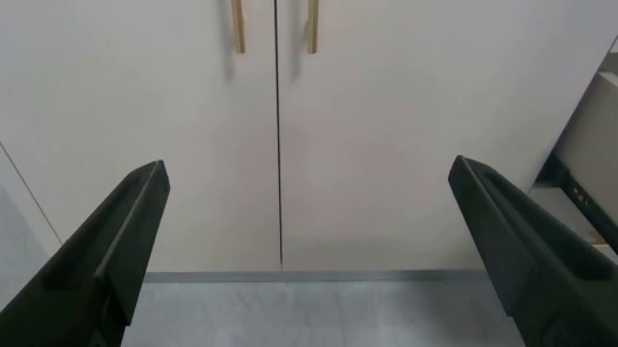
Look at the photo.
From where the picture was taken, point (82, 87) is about 18.4 in away.
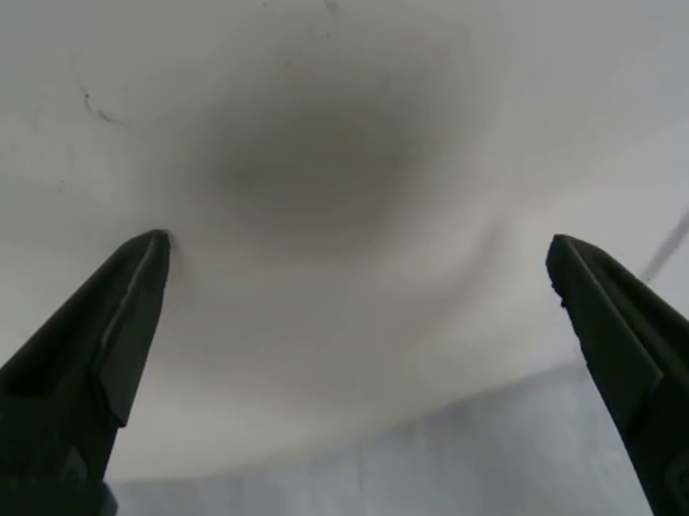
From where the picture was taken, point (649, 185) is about 8.5 in away.
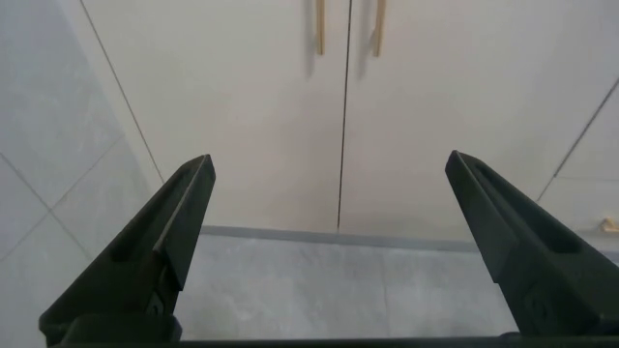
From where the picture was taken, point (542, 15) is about 17.0 in away.
